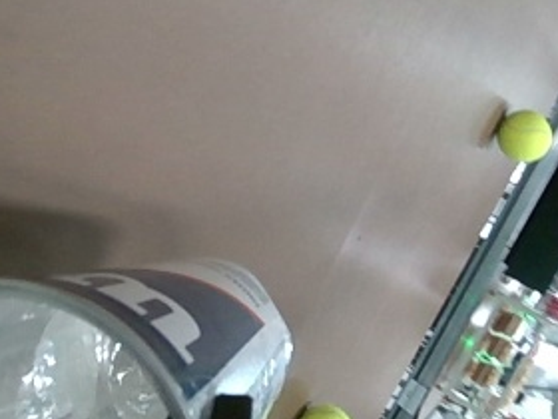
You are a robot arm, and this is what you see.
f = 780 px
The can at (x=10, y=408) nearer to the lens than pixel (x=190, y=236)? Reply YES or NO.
YES
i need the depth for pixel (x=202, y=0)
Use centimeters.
31 centimeters
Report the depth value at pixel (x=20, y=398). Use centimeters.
21 centimeters
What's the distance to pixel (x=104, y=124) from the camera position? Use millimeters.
291 millimeters
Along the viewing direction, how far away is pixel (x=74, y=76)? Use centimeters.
26 centimeters
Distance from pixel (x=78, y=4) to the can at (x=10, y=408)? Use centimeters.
13 centimeters
